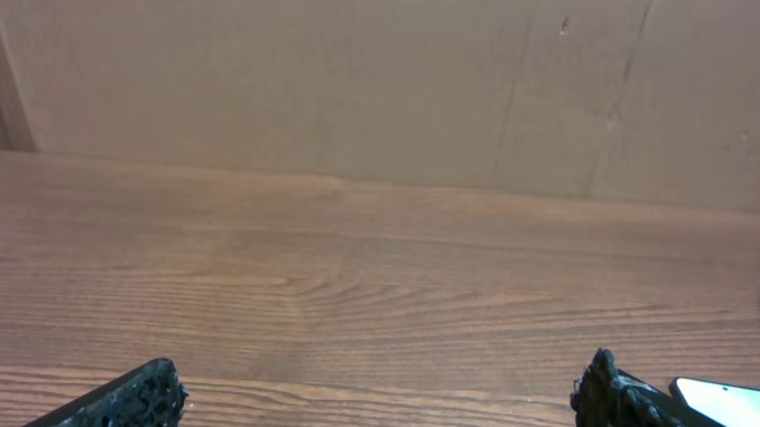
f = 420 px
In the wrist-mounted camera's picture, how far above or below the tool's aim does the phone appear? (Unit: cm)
17.4 centimetres down
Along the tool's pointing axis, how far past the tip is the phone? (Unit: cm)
14.4 centimetres
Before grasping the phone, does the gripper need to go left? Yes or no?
No
